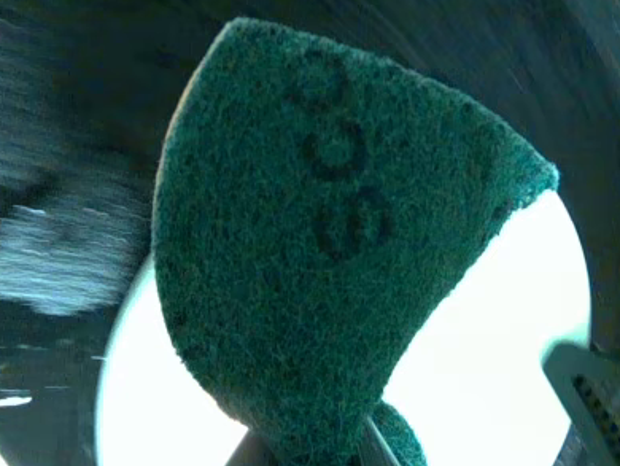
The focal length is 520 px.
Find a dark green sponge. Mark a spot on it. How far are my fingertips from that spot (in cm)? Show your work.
Where the fingertips would meet: pixel (305, 437), depth ≈ 9.5 cm
Dark green sponge: pixel (347, 178), depth ≈ 7.3 cm
Forward = object depth − fingertip depth = 7.3 − 9.5 = -2.2 cm
Right of the fingertips ≈ 0.6 cm
Down from the fingertips ≈ -4.4 cm
Total distance = √(forward² + right² + down²) = √((-2.2)² + 0.6² + (-4.4)²) = 5.0 cm
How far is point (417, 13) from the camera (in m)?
0.17
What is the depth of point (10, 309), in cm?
14.0
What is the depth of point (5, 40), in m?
0.13
